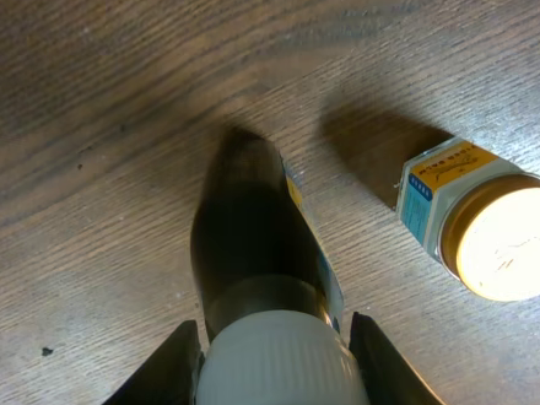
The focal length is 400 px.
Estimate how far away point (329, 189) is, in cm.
16.3
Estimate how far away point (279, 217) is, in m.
0.114
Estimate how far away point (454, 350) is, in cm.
19.9
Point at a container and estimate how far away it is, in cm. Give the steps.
Position in the image: (498, 226)
Endpoints: (458, 277), (515, 164)
Apparent size = sqrt((515 - 458)**2 + (277 - 164)**2) = 127 px
Real size ~ 3.9 cm
Distance = focal length * real size / apparent size = 400 * 3.9 / 127 = 12.3 cm
